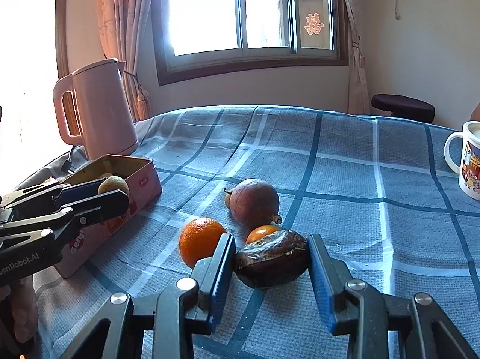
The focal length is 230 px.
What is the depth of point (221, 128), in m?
0.442
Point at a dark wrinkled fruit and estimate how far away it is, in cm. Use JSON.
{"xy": [275, 259], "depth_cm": 9.7}
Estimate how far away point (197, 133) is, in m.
0.450
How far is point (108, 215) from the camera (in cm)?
12.9
